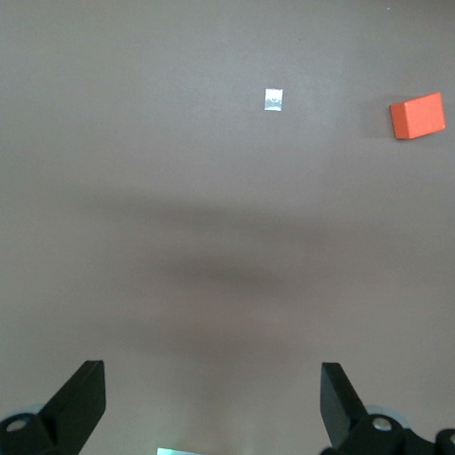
For the jaws to reach the small pale tag at 274,100, they need to travel 63 mm right, 219 mm up and 384 mm forward.
